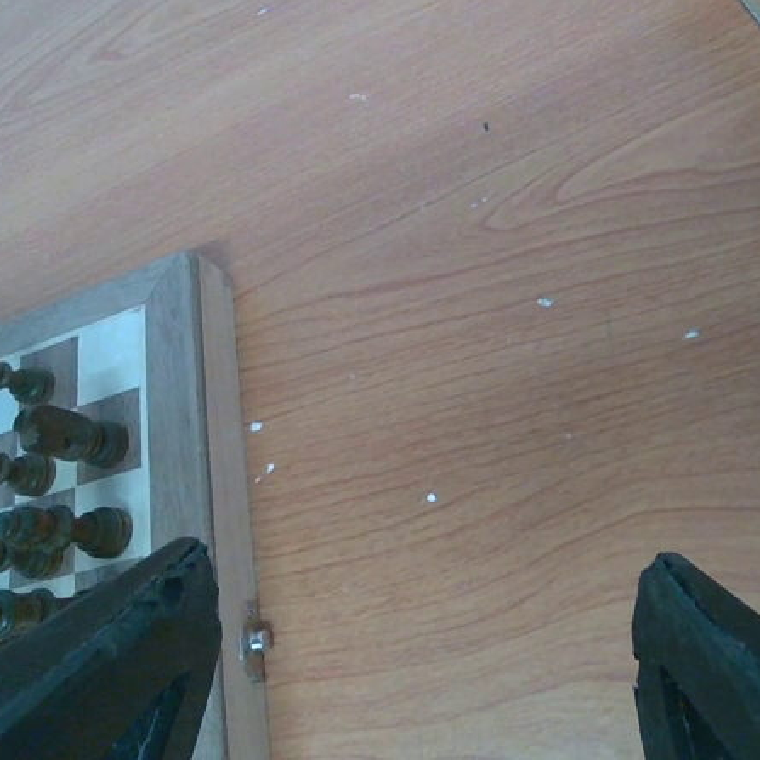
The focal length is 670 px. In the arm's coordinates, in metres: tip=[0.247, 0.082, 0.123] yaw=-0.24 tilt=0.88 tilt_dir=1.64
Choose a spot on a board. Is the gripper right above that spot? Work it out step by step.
Board: pixel (138, 352)
Going straight down, the gripper lands at: (571, 580)
Offset right in the image ≈ -0.152 m
Offset up in the image ≈ 0.081 m
Image right, in the arm's axes = (cos(yaw), sin(yaw)) = (cos(-0.24), sin(-0.24)) = (0.971, -0.238)
Image up, in the arm's axes = (-sin(yaw), cos(yaw)) = (0.238, 0.971)
Move = offset right × image right + offset up × image up = -0.152 × (0.971, -0.238) + 0.081 × (0.238, 0.971) = (-0.128, 0.115) m
Target = tip + move = (0.247, 0.082) + (-0.128, 0.115) = (0.119, 0.197) m
Length of the move = √((-0.128)² + 0.115²) = 0.172 m
Lined up (within 0.02 m)? 0.172 ≥ 0.02, so no
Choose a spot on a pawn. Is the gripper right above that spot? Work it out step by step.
Pawn: pixel (28, 385)
Going straight down, the gripper lands at: (571, 580)
Offset right in the image ≈ -0.193 m
Offset up in the image ≈ 0.070 m
Image right, in the arm's axes = (cos(yaw), sin(yaw)) = (cos(-0.24), sin(-0.24)) = (0.971, -0.238)
Image up, in the arm's axes = (-sin(yaw), cos(yaw)) = (0.238, 0.971)
Move = offset right × image right + offset up × image up = -0.193 × (0.971, -0.238) + 0.070 × (0.238, 0.971) = (-0.171, 0.114) m
Target = tip + move = (0.247, 0.082) + (-0.171, 0.114) = (0.076, 0.196) m
Length of the move = √((-0.171)² + 0.114²) = 0.206 m
Lined up (within 0.02 m)? 0.206 ≥ 0.02, so no
